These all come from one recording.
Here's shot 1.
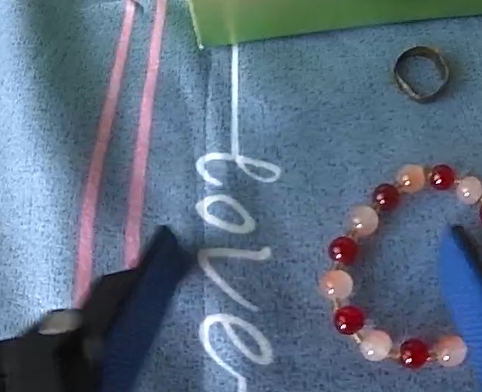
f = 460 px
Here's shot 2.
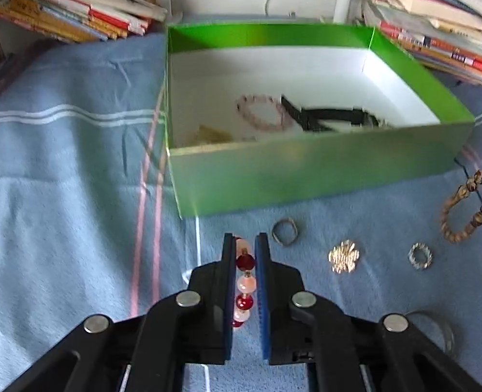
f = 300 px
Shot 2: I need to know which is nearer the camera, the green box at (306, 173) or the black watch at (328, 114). The green box is nearer the lens.
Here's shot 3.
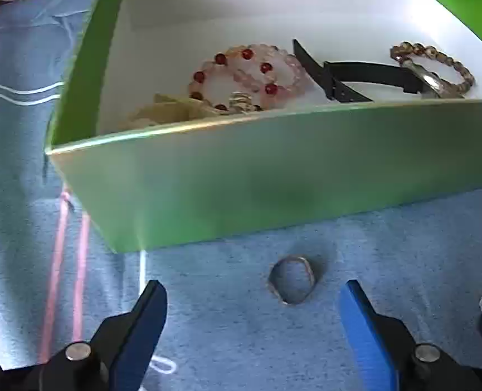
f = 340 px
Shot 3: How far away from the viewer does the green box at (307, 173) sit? I'd say 12.4 cm.
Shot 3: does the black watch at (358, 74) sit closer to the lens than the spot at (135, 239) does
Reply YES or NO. NO
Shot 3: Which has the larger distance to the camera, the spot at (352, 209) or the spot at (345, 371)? Looks like the spot at (352, 209).
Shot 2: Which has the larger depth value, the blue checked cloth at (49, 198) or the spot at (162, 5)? The spot at (162, 5), I'd say.
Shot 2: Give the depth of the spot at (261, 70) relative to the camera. About 35.8 cm from the camera.
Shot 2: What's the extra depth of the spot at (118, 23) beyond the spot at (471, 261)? It's 19.1 cm deeper.
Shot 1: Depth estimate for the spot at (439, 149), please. That's 13.8 cm.
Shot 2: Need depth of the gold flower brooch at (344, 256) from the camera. 20.3 cm, roughly.
